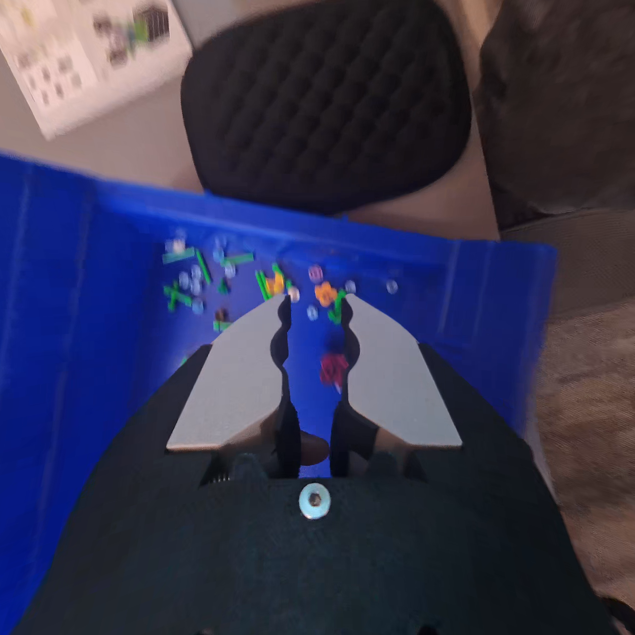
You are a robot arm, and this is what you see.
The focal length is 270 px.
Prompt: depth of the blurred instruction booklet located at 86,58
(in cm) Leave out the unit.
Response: 18.4

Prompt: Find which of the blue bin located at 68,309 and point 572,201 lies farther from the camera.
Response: point 572,201

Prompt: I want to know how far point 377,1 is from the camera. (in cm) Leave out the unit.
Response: 16.3

